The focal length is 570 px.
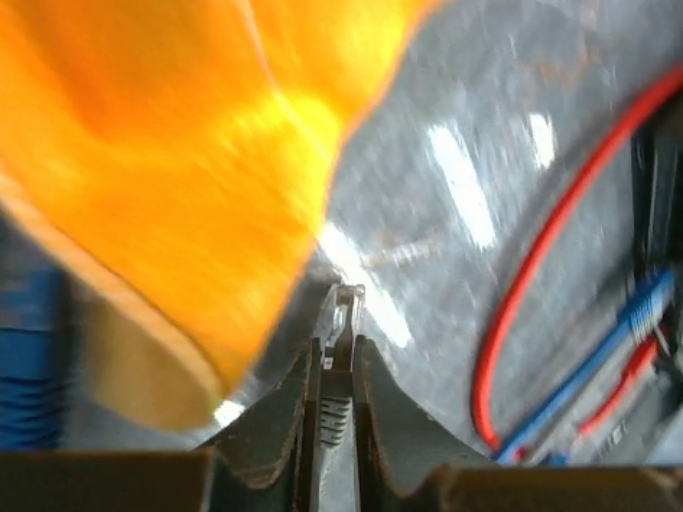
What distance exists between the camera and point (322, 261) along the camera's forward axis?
0.485 ft

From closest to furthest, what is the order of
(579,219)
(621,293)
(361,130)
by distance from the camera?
(361,130), (579,219), (621,293)

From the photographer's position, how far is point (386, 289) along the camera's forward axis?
0.17m

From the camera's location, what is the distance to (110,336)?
4.34 inches

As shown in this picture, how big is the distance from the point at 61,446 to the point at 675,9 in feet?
0.82

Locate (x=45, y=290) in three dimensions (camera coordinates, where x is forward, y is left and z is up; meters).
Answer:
(0.102, 0.054, -0.006)

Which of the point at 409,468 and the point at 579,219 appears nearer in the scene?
the point at 409,468

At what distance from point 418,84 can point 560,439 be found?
0.834 feet

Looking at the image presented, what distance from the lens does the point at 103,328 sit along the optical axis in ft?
0.36

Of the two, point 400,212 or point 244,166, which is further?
point 400,212

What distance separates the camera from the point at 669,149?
21.5cm

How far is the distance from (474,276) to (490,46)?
0.249ft

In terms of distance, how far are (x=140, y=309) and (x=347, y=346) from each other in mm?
58

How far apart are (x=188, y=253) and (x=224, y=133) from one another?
0.95 inches

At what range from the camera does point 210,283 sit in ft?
0.37

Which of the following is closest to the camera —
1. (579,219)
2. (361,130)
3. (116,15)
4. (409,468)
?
(409,468)

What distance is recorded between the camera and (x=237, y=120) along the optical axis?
0.363 feet

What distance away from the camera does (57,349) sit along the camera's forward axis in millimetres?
107

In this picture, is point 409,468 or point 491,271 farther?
point 491,271

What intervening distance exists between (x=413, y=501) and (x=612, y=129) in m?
0.21

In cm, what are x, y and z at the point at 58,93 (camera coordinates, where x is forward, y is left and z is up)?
(9.2, 4.6, 2.6)

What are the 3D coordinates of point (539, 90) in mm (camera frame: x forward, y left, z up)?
(180, -62, 52)

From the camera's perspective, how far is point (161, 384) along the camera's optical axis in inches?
4.54
